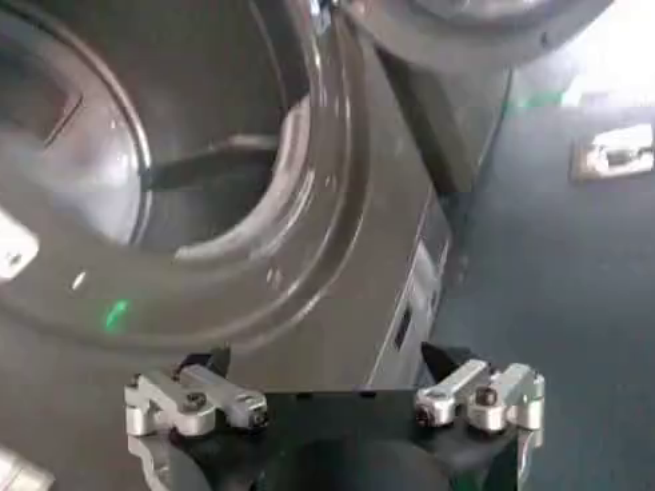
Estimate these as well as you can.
Looking through the camera, pixel (18, 238) is about 29.7 centimeters away.
Pixel (7, 196) has a depth from the camera of 29.4 centimeters.
Seen from the camera, pixel (23, 311) lies at a depth of 29.6 centimeters.
In camera coordinates, pixel (0, 320) has a depth of 28.4 centimeters.
